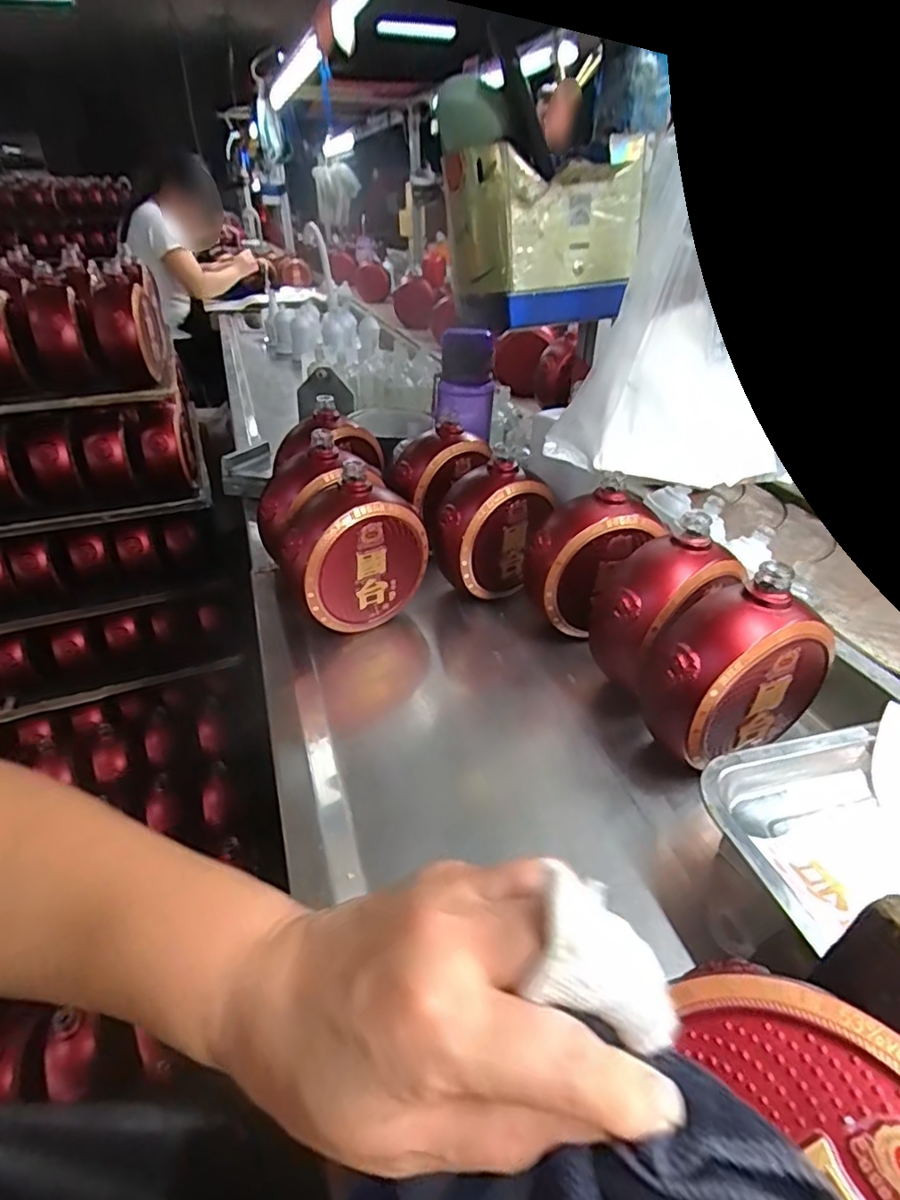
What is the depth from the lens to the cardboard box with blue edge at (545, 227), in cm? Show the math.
Opposite edges: (447, 234), (639, 234)
True span across the view ≈ 18.0 cm
Apparent span = 639 - 447 = 192 px
Focal length ≈ 590 px
Distance = focal length * true span / apparent span = 590 * 18.0 / 192 = 55.3 cm
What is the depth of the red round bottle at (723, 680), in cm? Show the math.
Opposite edges: (648, 729), (816, 613)
True span across the view ≈ 14.8 cm
Apparent span = sqrt((816 - 648)^2 + (729 - 613)^2) = 204 px
Distance = focal length * true span / apparent span = 590 * 14.8 / 204 = 42.8 cm
